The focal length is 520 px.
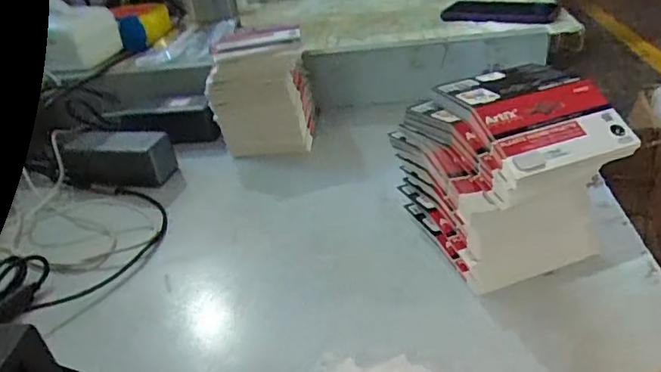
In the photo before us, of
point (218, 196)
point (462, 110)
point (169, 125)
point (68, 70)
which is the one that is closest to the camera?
point (462, 110)

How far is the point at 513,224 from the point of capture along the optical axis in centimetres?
38.6

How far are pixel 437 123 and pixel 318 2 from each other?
0.714 metres

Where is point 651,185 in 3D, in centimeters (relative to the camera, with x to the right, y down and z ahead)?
(48.0, -0.1, 78.5)

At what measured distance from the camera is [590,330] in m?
0.381

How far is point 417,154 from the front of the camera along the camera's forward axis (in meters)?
0.435

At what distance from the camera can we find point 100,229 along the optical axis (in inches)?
22.22

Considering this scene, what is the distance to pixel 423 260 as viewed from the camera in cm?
46.3

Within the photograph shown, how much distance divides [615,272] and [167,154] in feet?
1.628

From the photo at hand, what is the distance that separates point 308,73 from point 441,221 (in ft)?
1.210

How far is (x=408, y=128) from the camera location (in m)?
0.441

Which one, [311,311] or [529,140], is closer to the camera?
[529,140]

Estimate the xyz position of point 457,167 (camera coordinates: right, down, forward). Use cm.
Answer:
(9.3, -1.4, 38.7)

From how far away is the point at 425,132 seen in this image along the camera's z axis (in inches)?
16.52

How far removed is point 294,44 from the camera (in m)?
0.650

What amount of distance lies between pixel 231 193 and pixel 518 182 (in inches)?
13.59

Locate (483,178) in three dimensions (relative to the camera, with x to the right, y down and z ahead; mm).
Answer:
(108, -5, 372)

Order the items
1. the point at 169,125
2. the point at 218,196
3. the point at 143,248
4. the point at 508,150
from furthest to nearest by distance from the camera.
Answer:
the point at 169,125 → the point at 218,196 → the point at 143,248 → the point at 508,150

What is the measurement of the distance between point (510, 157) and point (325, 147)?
0.342 m

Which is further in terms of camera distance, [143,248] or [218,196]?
[218,196]

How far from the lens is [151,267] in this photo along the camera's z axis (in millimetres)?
508

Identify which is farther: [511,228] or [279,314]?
[279,314]

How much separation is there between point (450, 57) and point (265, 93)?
0.849ft
